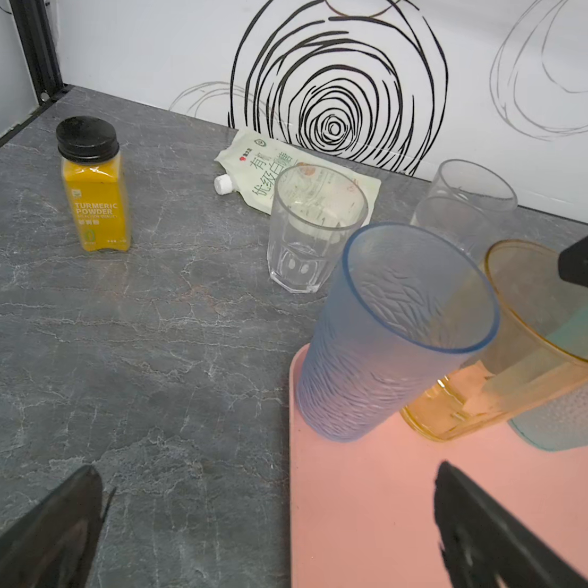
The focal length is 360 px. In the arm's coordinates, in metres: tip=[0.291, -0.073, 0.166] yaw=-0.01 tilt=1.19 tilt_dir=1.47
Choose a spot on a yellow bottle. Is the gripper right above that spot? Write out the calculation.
Yellow bottle: at (86, 135)
Going straight down, the gripper lands at: (208, 557)
Gap right in the image ≈ -0.123 m
Gap up in the image ≈ 0.231 m
Image right, in the arm's axes = (cos(yaw), sin(yaw)) = (cos(-0.01), sin(-0.01)) = (1.000, -0.010)
Image up, in the arm's axes = (-sin(yaw), cos(yaw)) = (0.010, 1.000)
Move = gap right × image right + gap up × image up = -0.123 × (1.000, -0.010) + 0.231 × (0.010, 1.000) = (-0.121, 0.232) m
New position = tip + move = (0.291, -0.073) + (-0.121, 0.232) = (0.170, 0.159) m
Distance to move = √((-0.121)² + 0.232²) = 0.262 m
Lined up (within 0.02 m)? 0.262 ≥ 0.02, so no
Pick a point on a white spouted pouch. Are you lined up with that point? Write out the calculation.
White spouted pouch: at (256, 158)
Going straight down, the gripper lands at: (208, 557)
Gap right in the image ≈ 0.022 m
Gap up in the image ≈ 0.382 m
Image right, in the arm's axes = (cos(yaw), sin(yaw)) = (cos(-0.01), sin(-0.01)) = (1.000, -0.010)
Image up, in the arm's axes = (-sin(yaw), cos(yaw)) = (0.010, 1.000)
Move = gap right × image right + gap up × image up = 0.022 × (1.000, -0.010) + 0.382 × (0.010, 1.000) = (0.026, 0.382) m
New position = tip + move = (0.291, -0.073) + (0.026, 0.382) = (0.317, 0.309) m
Distance to move = √(0.026² + 0.382²) = 0.383 m
Lined up (within 0.02 m)? 0.383 ≥ 0.02, so no
